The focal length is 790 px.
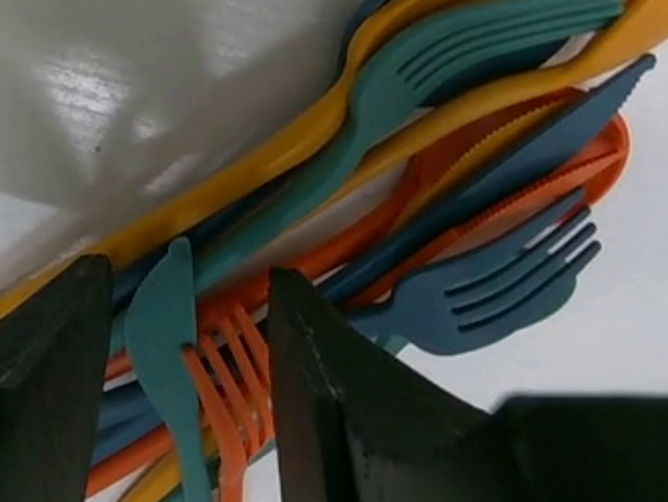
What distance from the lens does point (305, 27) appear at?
5.68 inches

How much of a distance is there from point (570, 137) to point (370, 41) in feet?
0.161

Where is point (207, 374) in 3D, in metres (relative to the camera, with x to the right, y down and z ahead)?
(-0.027, 0.026, 0.167)

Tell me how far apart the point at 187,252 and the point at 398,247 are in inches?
1.95

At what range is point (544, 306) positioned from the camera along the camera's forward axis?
18.2cm

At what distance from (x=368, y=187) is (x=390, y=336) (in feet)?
0.108

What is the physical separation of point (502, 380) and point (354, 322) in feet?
0.332

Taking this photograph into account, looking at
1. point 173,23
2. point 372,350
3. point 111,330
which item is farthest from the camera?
point 111,330

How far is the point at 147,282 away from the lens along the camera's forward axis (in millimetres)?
143

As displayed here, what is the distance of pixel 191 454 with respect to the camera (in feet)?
0.632

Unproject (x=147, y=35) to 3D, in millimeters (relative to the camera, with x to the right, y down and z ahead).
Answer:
(-33, -38, 133)

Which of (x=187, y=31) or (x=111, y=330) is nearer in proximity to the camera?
(x=187, y=31)

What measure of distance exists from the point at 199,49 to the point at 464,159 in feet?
0.190

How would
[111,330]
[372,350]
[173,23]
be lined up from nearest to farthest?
[372,350] → [173,23] → [111,330]

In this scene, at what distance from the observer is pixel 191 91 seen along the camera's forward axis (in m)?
0.144

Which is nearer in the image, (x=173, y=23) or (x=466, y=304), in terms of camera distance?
(x=173, y=23)

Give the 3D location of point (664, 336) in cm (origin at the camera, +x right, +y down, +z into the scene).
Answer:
(10.8, 2.8, 28.2)

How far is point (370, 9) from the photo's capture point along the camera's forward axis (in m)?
0.137

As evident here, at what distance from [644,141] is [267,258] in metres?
0.101

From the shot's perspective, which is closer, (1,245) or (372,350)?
(372,350)

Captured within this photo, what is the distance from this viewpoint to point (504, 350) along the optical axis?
0.819 feet

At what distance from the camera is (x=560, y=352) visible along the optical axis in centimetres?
26.3

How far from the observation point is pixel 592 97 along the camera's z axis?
0.512 feet
